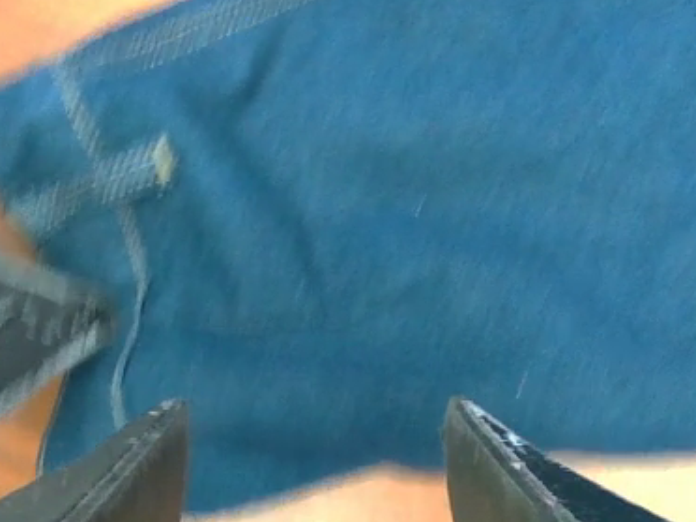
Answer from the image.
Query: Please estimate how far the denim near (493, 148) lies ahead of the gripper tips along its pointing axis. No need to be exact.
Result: 11 centimeters.
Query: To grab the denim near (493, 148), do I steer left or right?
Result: Right.
